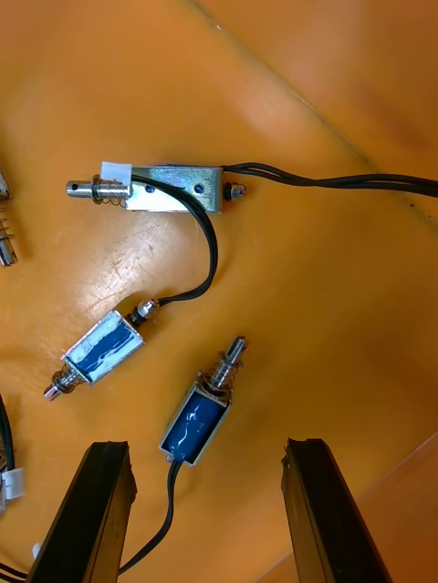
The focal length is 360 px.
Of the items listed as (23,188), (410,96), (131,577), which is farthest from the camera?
(131,577)

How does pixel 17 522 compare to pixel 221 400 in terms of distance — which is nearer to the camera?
pixel 221 400

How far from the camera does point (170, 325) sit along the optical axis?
135mm

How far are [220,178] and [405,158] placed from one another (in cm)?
6.1

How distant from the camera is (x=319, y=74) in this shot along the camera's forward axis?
0.11 meters

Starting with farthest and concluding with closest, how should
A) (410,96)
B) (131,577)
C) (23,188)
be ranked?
1. (131,577)
2. (23,188)
3. (410,96)

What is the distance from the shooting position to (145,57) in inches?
4.73

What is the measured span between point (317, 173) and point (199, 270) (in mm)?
52

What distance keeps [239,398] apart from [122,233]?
7.6 centimetres

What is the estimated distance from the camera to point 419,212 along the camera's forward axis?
4.67 inches

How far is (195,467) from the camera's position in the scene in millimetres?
144

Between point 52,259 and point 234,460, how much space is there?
10.6 centimetres

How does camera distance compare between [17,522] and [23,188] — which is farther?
[17,522]

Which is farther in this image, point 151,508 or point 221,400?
point 151,508

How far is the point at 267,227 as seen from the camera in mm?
125

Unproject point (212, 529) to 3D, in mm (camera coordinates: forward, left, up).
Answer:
(148, -1, -103)

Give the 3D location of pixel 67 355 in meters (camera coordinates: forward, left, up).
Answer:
(0.126, 0.051, -0.026)

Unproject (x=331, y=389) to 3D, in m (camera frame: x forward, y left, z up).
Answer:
(0.132, -0.045, -0.039)

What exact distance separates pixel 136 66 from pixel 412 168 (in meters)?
0.10

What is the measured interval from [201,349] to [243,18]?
0.11 metres

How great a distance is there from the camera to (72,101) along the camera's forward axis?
12.5 cm

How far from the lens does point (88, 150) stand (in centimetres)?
12.7

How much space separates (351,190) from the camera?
4.72 inches
